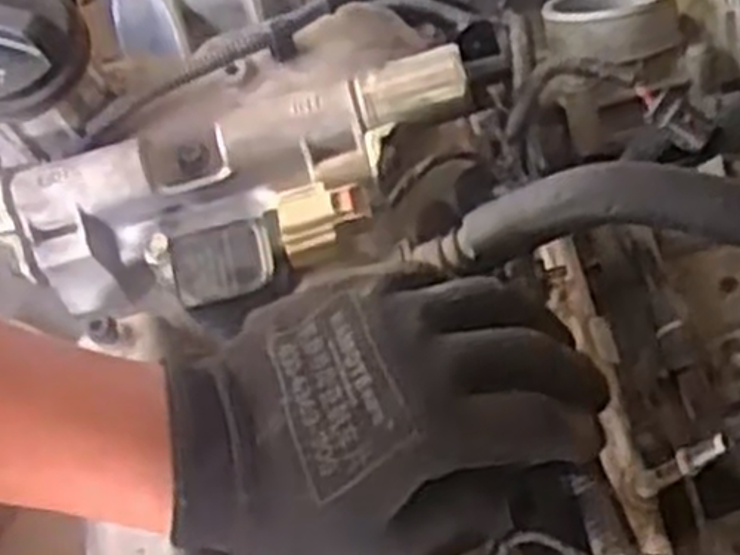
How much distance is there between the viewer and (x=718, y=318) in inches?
18.95

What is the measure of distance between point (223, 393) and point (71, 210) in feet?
0.43

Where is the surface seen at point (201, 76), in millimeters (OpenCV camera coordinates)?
(-72, -86, 493)

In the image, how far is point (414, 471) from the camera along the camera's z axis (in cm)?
35.8

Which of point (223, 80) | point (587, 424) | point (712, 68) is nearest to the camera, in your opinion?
point (587, 424)

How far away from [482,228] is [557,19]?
18.5 cm

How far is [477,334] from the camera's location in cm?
37.9

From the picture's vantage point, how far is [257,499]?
366 mm

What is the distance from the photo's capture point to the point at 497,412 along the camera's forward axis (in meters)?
0.36

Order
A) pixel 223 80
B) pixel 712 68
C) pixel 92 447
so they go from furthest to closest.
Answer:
pixel 712 68 → pixel 223 80 → pixel 92 447

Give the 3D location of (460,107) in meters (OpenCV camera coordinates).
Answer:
(0.037, -0.069, 0.465)

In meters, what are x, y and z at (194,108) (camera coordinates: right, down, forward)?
(-0.077, -0.074, 0.502)

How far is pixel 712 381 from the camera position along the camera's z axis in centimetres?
46.1

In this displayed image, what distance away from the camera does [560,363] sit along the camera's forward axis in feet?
1.27

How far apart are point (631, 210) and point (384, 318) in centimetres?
9.7

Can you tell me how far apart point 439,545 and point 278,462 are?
0.06 m

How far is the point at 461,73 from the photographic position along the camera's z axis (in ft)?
1.51

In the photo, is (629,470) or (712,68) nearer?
(629,470)

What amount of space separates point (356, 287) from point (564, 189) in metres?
0.08

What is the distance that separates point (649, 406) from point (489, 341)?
126 mm

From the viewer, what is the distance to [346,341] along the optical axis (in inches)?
14.66

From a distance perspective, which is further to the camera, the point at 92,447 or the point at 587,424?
the point at 587,424

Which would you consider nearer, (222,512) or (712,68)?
(222,512)
